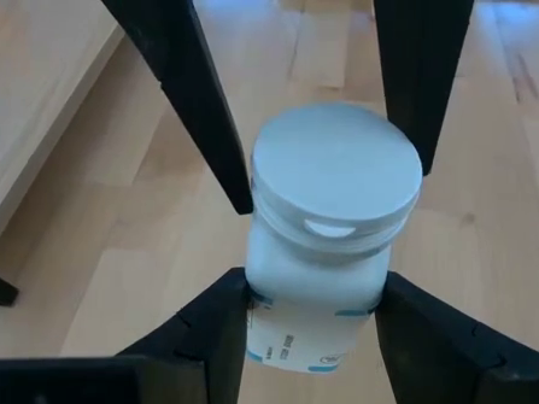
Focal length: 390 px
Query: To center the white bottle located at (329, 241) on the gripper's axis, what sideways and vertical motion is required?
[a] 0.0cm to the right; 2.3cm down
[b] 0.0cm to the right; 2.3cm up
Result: b
